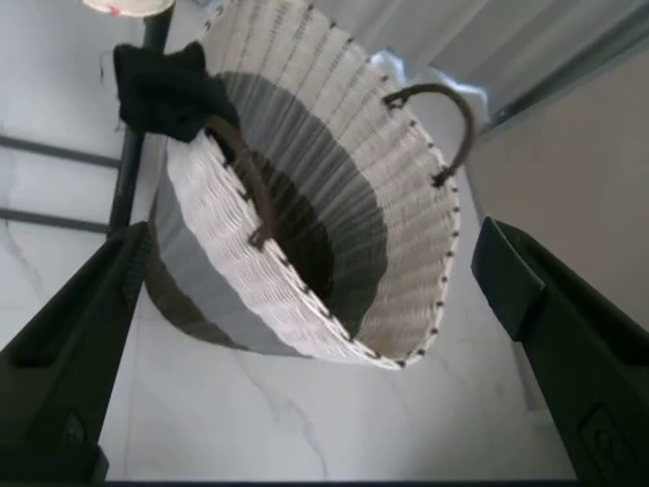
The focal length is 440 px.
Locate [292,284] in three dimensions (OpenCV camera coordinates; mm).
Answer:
(-33, 41, 441)

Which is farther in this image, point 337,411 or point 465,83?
point 465,83

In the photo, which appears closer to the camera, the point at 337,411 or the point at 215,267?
the point at 215,267

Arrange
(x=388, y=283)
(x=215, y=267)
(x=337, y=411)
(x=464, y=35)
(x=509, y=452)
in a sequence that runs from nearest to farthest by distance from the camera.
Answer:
(x=215, y=267) → (x=388, y=283) → (x=337, y=411) → (x=509, y=452) → (x=464, y=35)

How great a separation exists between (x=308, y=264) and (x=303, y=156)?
20.6 cm

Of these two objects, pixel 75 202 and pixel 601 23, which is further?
pixel 601 23

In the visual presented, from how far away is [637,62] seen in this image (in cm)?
105.3

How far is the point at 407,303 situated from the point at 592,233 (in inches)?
28.45

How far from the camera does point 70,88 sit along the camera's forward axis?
0.828m

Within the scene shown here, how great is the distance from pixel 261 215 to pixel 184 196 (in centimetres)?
14.7

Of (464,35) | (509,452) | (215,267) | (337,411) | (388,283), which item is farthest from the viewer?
(464,35)

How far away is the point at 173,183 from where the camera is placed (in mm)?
525

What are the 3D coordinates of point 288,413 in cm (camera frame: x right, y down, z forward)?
(-7.0, 32.3, 83.1)

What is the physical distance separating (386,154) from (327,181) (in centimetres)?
13.6

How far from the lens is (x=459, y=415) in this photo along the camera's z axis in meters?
1.030

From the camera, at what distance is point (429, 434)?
97.4 cm

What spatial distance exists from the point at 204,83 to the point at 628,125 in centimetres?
103.7

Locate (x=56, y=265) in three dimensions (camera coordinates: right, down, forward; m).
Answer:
(-0.463, 0.038, 0.711)

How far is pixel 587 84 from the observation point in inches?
44.60

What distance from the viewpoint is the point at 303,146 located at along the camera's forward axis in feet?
2.528

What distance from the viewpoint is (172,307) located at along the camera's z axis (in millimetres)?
720

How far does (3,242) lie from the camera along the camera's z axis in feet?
2.229

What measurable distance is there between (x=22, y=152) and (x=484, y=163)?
1.173 meters
